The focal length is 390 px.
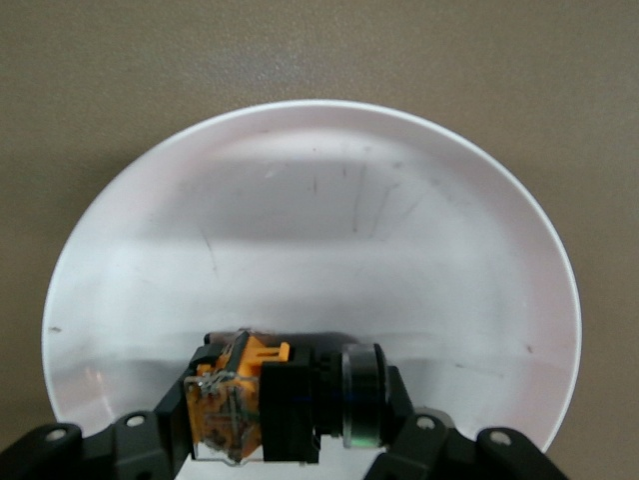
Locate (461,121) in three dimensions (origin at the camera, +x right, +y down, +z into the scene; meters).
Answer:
(0.048, -0.041, 0.133)

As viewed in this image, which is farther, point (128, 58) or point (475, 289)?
point (475, 289)

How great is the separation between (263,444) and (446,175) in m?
0.107

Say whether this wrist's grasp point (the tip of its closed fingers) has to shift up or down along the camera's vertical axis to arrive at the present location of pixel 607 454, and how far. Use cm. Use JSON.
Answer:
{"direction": "down", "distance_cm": 3.6}

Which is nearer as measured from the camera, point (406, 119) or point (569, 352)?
point (406, 119)

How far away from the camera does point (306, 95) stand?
128 mm

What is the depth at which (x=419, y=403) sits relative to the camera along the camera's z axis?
160mm

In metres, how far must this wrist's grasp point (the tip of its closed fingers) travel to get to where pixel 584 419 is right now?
0.127

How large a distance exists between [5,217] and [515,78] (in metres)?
0.183

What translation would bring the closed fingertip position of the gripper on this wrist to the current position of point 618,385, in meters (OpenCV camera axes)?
(0.138, 0.002, 0.000)

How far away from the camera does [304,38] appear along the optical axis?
0.124m

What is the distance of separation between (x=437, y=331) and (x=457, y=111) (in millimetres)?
82

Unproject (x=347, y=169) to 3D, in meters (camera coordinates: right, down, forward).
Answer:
(0.009, -0.025, 0.131)

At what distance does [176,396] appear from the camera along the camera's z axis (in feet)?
0.420

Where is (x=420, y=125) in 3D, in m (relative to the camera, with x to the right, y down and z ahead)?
(0.029, -0.035, 0.115)

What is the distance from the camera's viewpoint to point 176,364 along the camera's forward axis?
0.150 metres

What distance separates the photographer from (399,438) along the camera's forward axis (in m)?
0.105

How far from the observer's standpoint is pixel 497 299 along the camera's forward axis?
14.7cm

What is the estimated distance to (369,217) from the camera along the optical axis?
138mm

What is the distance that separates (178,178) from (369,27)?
79 mm

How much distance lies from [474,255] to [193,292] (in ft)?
0.343

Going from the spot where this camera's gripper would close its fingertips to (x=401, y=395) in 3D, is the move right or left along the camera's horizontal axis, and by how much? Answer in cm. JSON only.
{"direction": "right", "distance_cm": 3.7}

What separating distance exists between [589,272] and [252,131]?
0.451 feet

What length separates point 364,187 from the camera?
0.440 ft
